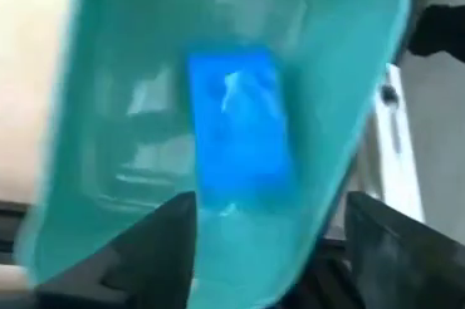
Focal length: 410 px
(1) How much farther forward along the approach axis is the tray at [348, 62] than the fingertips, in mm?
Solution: roughly 61 mm
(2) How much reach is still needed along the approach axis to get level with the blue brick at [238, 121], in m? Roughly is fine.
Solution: roughly 0.06 m
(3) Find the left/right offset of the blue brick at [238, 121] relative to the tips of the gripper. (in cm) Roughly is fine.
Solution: 1 cm left
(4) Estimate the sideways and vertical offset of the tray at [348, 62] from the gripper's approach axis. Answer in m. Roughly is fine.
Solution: 0.03 m right / 0.03 m up
